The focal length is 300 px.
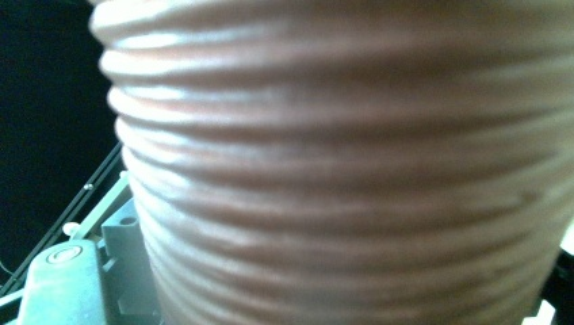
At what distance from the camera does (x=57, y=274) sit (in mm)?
62

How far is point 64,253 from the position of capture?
0.221ft

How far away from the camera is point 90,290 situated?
60mm
